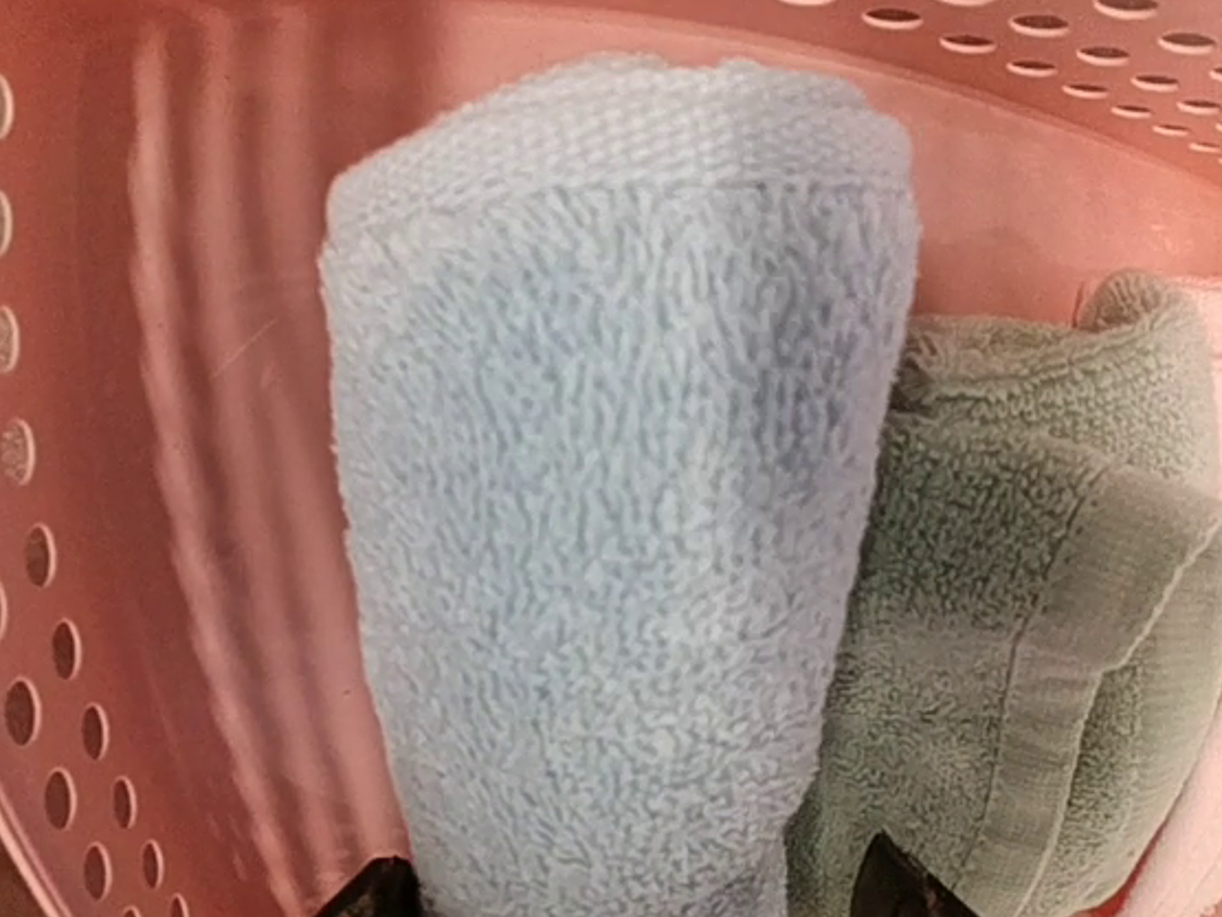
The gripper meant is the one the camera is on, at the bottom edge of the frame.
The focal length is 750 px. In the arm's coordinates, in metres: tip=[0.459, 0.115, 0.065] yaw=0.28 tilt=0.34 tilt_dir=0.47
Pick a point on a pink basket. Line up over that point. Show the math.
Pink basket: at (139, 610)
Where the gripper would land: (642, 900)
Gap right in the picture ≈ -0.072 m
Gap up in the picture ≈ 0.030 m
Picture right, in the arm's axes = (cos(yaw), sin(yaw)) = (cos(0.28), sin(0.28)) = (0.961, 0.276)
Picture up, in the arm's axes = (-sin(yaw), cos(yaw)) = (-0.276, 0.961)
Move = gap right × picture right + gap up × picture up = -0.072 × (0.961, 0.276) + 0.030 × (-0.276, 0.961) = (-0.077, 0.009) m
New position = tip + move = (0.459, 0.115) + (-0.077, 0.009) = (0.382, 0.124) m
Distance to move = √((-0.077)² + 0.009²) = 0.078 m
Lined up before the move (within 0.02 m)? 0.078 ≥ 0.02, so no
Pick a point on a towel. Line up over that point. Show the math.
Towel: at (623, 286)
Where the gripper would land: (642, 900)
Gap right in the picture ≈ -0.001 m
Gap up in the picture ≈ 0.078 m
Picture right, in the arm's axes = (cos(yaw), sin(yaw)) = (cos(0.28), sin(0.28)) = (0.961, 0.276)
Picture up, in the arm's axes = (-sin(yaw), cos(yaw)) = (-0.276, 0.961)
Move = gap right × picture right + gap up × picture up = -0.001 × (0.961, 0.276) + 0.078 × (-0.276, 0.961) = (-0.022, 0.075) m
New position = tip + move = (0.459, 0.115) + (-0.022, 0.075) = (0.437, 0.190) m
Distance to move = √((-0.022)² + 0.075²) = 0.078 m
Lined up before the move (within 0.02 m)? 0.078 ≥ 0.02, so no
